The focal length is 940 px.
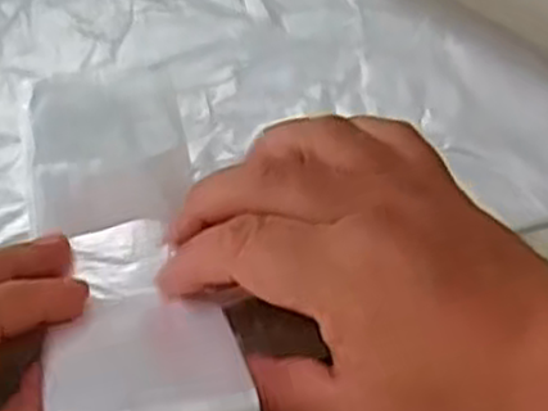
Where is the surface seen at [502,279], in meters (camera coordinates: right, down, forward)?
(0.071, 0.023, 0.302)

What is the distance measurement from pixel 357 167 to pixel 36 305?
119 mm

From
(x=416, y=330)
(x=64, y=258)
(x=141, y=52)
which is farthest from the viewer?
(x=141, y=52)

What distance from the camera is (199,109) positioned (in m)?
0.375

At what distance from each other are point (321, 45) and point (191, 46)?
54mm

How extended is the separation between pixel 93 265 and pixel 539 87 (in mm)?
195

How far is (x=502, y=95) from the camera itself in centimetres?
39.1

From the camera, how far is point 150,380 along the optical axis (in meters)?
0.297

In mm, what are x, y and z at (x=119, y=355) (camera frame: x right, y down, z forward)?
(-50, 49, 307)

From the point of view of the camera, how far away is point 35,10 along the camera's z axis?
0.381m

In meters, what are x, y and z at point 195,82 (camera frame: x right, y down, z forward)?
(-0.032, -0.049, 0.378)

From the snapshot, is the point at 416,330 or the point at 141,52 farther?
the point at 141,52

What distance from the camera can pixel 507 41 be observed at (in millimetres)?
395

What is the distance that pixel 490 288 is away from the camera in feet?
0.971

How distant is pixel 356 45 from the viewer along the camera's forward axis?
0.392 m

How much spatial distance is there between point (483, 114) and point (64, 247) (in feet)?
0.576

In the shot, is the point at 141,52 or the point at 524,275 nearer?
the point at 524,275

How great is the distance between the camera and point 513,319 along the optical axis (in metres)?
0.291

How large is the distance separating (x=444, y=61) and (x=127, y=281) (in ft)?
0.523

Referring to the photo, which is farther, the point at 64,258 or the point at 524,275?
the point at 64,258

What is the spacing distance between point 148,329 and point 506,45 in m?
0.191

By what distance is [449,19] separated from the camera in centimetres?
40.0

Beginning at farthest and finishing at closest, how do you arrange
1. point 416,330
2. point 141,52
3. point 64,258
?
point 141,52
point 64,258
point 416,330
